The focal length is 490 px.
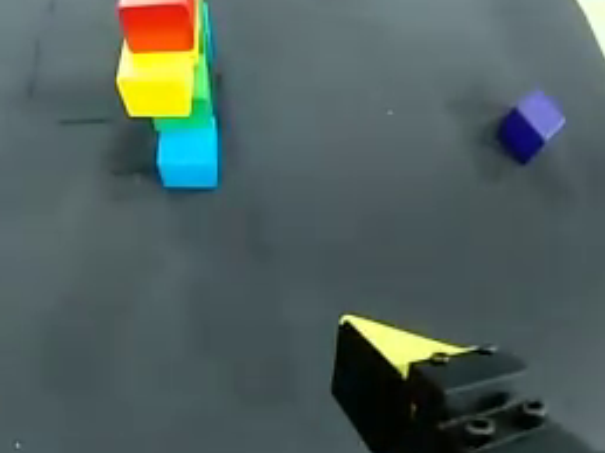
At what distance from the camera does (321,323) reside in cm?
26.0

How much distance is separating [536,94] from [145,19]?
0.807 feet

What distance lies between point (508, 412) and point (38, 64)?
1.137ft

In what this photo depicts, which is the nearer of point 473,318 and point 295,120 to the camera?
point 473,318

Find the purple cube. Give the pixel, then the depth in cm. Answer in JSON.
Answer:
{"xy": [529, 124], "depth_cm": 28.4}

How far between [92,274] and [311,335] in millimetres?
124

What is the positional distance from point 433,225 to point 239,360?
13.3 centimetres

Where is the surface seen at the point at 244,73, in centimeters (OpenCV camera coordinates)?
(-3.6, -10.0, 31.0)

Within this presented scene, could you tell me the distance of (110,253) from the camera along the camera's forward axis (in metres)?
0.26

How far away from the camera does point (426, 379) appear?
82 millimetres

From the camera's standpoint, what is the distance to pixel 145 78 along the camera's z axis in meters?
0.20

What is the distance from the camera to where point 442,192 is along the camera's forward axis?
0.29 meters

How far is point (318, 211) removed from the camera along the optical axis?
28.2 centimetres

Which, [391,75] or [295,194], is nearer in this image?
[295,194]

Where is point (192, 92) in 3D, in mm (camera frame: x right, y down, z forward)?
(-49, -61, 212)

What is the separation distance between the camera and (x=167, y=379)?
240 millimetres

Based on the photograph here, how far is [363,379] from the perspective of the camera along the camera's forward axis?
105 millimetres
